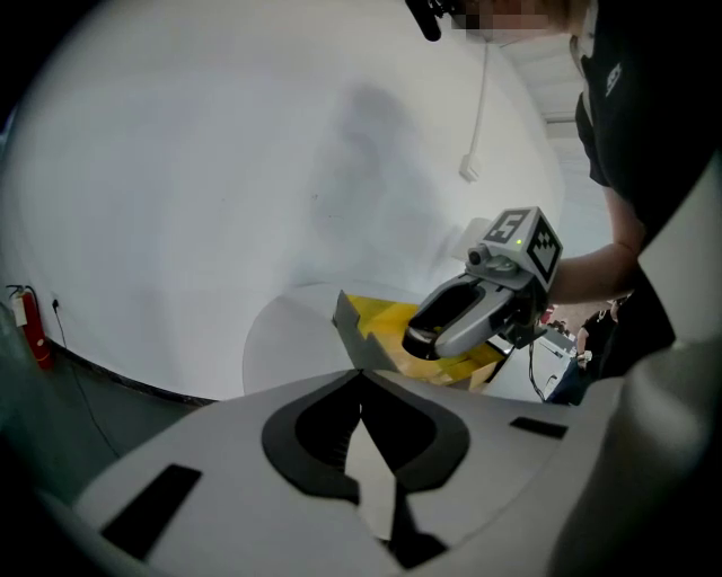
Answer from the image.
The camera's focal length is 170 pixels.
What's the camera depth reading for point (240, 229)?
About 0.387 metres from the camera.

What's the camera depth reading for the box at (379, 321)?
About 0.330 metres from the camera.

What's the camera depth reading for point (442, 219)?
About 0.610 metres from the camera.

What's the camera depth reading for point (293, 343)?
About 0.204 metres from the camera.

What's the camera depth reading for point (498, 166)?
About 0.612 metres from the camera.

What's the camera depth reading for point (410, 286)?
About 0.672 metres from the camera.

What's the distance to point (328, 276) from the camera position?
Point (328, 276) sits about 0.532 metres away.

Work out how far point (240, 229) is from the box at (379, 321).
Around 0.425 metres, point to point.

